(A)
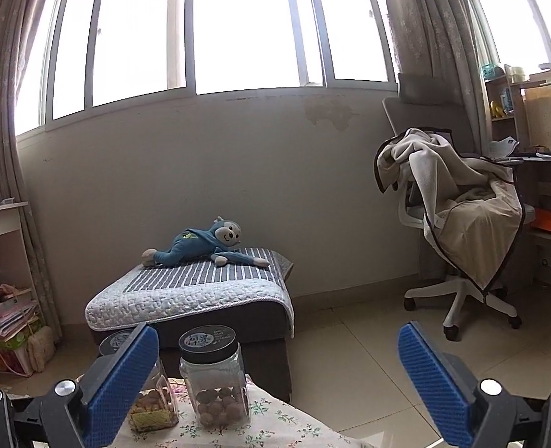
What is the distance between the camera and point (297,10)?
1241 millimetres
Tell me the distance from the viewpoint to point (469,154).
1105 millimetres
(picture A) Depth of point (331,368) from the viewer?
914 millimetres
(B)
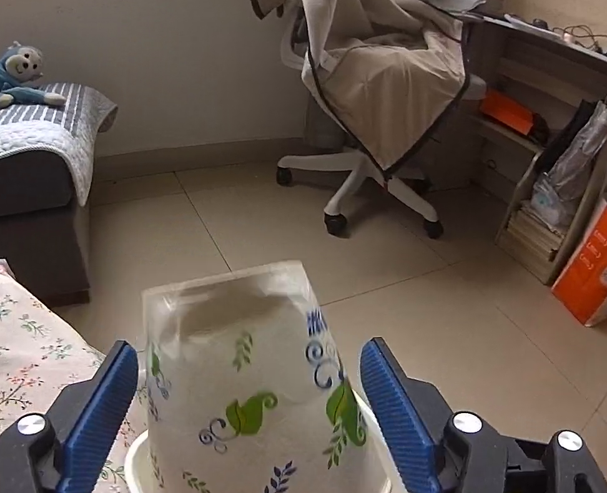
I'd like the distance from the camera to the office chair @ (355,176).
1137 millimetres
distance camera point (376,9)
840 millimetres
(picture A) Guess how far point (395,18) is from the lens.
1195 millimetres
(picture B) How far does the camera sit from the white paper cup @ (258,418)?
89 millimetres
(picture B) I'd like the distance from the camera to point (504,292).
967 millimetres
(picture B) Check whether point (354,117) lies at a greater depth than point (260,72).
no
